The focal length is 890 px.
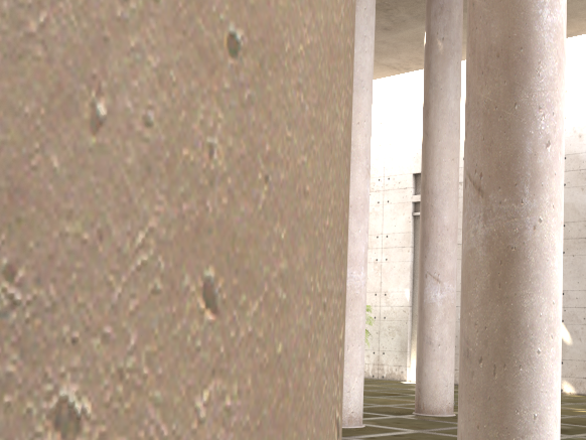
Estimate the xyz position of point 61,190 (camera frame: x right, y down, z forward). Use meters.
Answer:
(-0.21, -0.03, 0.83)

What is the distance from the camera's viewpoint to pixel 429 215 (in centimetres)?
1841

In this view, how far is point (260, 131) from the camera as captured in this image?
0.95 meters

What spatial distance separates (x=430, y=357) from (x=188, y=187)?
57.7 feet

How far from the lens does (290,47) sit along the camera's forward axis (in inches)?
39.1

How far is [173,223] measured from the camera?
87 centimetres

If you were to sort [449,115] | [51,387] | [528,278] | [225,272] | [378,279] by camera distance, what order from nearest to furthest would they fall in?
[51,387] → [225,272] → [528,278] → [449,115] → [378,279]

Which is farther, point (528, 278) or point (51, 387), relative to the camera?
point (528, 278)

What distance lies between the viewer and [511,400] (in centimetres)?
662

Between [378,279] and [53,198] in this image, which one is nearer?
[53,198]

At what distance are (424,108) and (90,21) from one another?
60.4 feet

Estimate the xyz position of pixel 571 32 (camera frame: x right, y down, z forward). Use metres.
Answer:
(8.05, -5.41, 25.87)

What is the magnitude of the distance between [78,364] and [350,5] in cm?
60

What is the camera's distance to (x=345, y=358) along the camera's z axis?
1519cm

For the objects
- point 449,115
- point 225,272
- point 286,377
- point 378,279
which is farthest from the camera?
point 378,279

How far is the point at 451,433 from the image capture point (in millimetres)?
14678

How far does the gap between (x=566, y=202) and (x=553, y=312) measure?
21.6 m

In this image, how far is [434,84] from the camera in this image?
1873cm

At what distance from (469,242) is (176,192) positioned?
6.33 m

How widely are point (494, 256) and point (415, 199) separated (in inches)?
981

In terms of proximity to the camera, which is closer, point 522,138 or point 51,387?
point 51,387

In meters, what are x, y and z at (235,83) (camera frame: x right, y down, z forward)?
(-0.06, -0.14, 0.93)

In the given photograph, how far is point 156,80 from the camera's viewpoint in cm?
88
